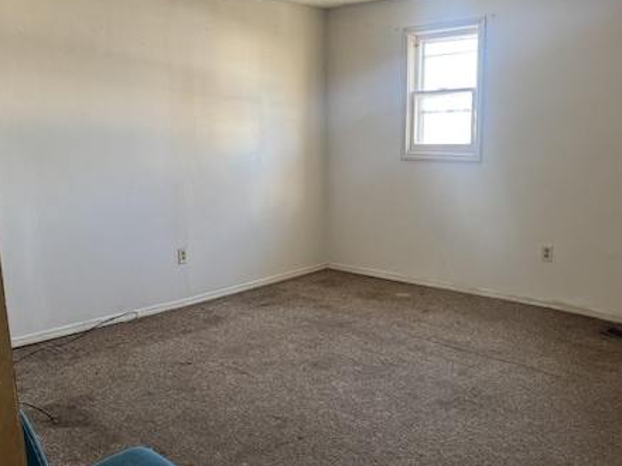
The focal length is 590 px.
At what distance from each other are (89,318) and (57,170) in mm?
1046

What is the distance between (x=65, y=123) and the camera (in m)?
3.78

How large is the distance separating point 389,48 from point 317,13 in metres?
0.79

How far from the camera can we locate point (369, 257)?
18.1 ft

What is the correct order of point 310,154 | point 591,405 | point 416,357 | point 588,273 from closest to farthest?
point 591,405 < point 416,357 < point 588,273 < point 310,154

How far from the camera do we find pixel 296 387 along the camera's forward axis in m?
3.16

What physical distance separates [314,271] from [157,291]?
67.8 inches

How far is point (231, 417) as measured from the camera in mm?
2835

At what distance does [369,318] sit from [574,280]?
4.92ft

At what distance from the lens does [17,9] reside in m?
3.50

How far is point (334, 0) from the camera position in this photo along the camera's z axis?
16.4 ft

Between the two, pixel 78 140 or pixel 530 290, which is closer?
pixel 78 140

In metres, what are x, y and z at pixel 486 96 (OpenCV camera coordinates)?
(1.34, -1.04, 4.55)

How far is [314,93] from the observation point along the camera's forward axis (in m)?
5.45

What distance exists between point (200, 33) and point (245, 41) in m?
0.45

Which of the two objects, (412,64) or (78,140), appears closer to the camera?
(78,140)

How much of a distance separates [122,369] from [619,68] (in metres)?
3.67

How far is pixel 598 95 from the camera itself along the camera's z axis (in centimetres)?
403

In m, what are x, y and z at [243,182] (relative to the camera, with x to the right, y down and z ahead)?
(-0.56, -0.42, 4.93)

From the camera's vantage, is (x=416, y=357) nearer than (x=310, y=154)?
Yes

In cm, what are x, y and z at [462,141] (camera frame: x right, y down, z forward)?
(123, -74, 482)

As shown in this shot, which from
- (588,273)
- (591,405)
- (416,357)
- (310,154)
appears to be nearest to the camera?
(591,405)

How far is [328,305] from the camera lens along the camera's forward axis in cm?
462
